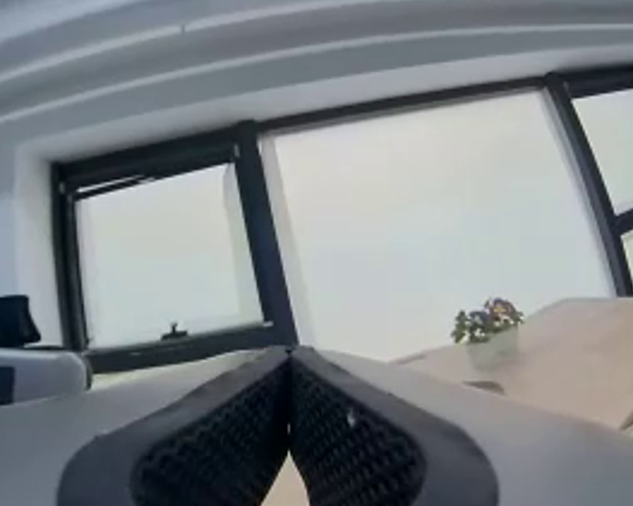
Operator: Any idea how far the point at (x=591, y=46) is from the point at (x=365, y=154) (m)? A rough figure will do.
Robot: 1.3
Operator: Is the point at (x=193, y=99) further away from the camera than the point at (x=193, y=171)?
Robot: nope
Operator: Quick one: depth of the point at (x=133, y=147) (m)? A rough figure will do.
Robot: 1.5
Operator: Need depth of the point at (x=591, y=46) from the camera. In m, please. A rough figure will do.
Robot: 1.4
Operator: Guess how far the point at (x=550, y=329) is from the lens. In m, please. A rough figure will do.
Robot: 1.0
Operator: I'm wondering how far the point at (x=193, y=171) is from the point at (x=550, y=329). In m, please. A rough figure will do.
Robot: 1.5
Operator: How much distance lies between the point at (x=193, y=99) and the point at (x=555, y=178), point to point (m)? A rough figure will do.
Robot: 1.8
Operator: How far is the point at (x=555, y=178) from where the picture was taken (m)? A rough figure will do.
Robot: 1.7
